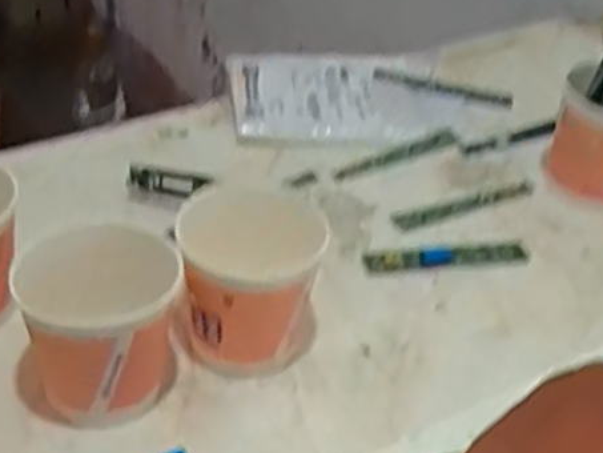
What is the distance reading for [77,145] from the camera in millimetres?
559

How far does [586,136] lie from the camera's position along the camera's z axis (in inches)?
20.76

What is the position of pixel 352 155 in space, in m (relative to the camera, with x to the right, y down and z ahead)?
(0.032, -0.046, 0.580)

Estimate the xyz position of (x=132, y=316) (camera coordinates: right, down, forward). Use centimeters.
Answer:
(-6.7, 3.6, 35.4)

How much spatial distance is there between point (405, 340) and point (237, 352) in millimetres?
91

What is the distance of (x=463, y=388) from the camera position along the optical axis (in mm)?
437

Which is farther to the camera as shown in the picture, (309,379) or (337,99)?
(337,99)

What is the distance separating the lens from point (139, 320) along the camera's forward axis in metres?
0.36

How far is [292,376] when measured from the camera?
42.9 centimetres

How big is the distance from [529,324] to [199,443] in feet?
0.61

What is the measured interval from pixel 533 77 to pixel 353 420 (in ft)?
1.19

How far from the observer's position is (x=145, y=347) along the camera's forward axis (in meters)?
0.38

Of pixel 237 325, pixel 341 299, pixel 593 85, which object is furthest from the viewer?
pixel 593 85

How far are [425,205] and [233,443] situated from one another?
216 millimetres

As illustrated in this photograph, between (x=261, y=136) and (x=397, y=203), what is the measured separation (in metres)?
0.10

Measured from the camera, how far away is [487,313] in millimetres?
478

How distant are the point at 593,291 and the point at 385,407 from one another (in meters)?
0.15

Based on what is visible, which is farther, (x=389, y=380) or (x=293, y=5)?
(x=293, y=5)

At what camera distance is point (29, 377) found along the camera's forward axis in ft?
1.32

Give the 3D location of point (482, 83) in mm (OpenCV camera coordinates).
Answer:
(132, -105, 667)

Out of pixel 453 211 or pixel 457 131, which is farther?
pixel 457 131

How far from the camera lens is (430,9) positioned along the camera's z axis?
3.383ft

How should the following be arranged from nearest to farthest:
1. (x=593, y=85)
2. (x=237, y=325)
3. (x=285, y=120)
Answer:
(x=237, y=325)
(x=593, y=85)
(x=285, y=120)
